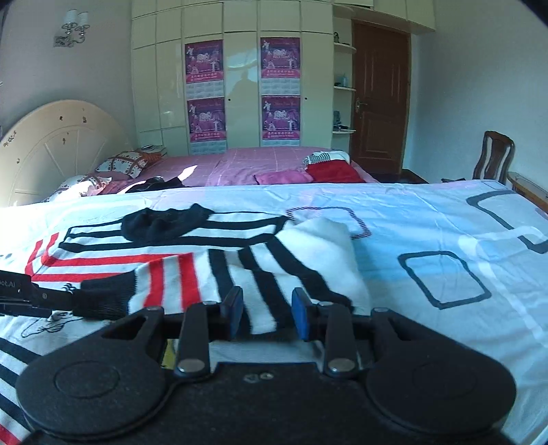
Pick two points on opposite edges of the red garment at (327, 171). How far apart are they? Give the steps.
Actual span ≈ 26.9 cm
Edge pixels: (306, 171), (356, 171)
Span in pixels = 356 − 306 = 50 px
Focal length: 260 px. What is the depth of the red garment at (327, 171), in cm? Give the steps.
Distance from the camera = focal length × actual span ÷ span in pixels = 260 × 26.9 ÷ 50 = 139.9 cm
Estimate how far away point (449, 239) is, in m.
0.33
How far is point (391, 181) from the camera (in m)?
2.86
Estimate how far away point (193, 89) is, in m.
2.20
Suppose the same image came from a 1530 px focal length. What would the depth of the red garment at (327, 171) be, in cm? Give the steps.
Distance from the camera = focal length × actual span ÷ span in pixels = 1530 × 26.9 ÷ 50 = 823.1 cm
